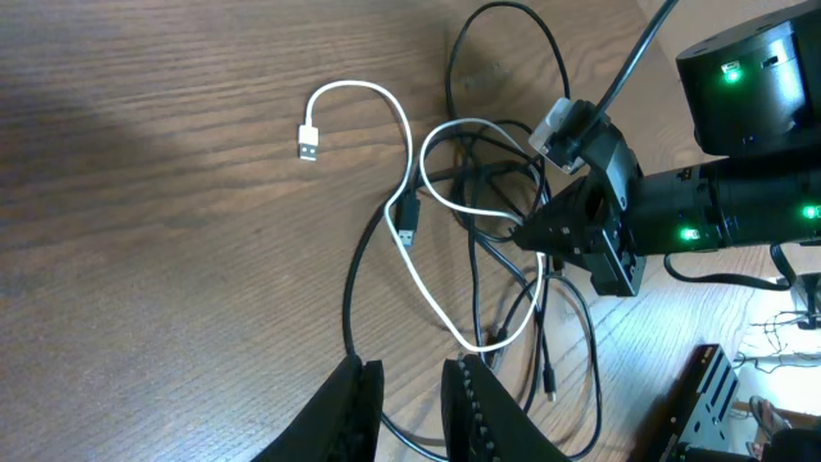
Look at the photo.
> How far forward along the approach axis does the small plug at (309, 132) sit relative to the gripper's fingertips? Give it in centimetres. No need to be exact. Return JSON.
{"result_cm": 25}
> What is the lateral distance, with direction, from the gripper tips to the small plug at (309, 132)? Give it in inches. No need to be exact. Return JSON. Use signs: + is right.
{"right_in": -3}
